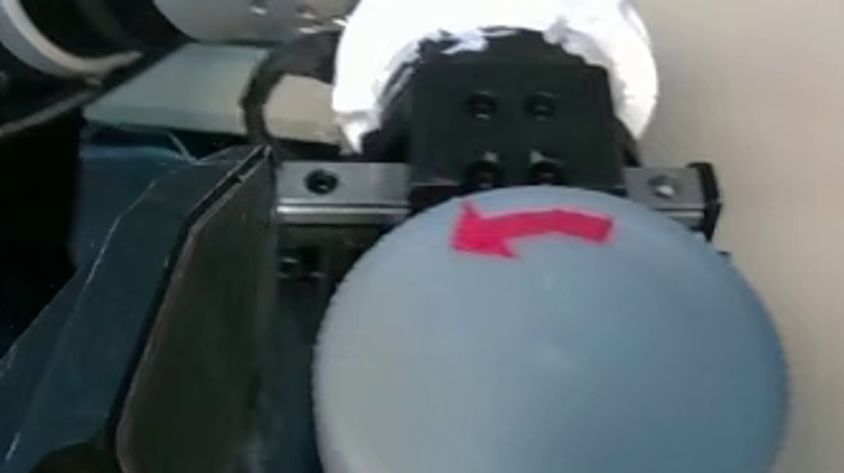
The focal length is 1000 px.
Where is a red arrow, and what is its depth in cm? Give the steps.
Pixel: (486, 237)
Edges: (456, 229), (608, 237)
Span in pixels = √((608 − 456)² + (237 − 229)²) = 152 px
True span ≈ 1.8 cm
Depth = focal length × true span ÷ span in pixels = 1000 × 1.8 ÷ 152 = 11.8 cm
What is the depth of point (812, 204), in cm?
40.1
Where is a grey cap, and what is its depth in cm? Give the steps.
Pixel: (555, 377)
Edges: (315, 368), (787, 403)
Span in pixels = √((787 − 315)² + (403 − 368)²) = 473 px
True span ≈ 4.8 cm
Depth = focal length × true span ÷ span in pixels = 1000 × 4.8 ÷ 473 = 10.1 cm
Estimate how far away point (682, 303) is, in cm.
11.0
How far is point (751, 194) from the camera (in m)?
0.41
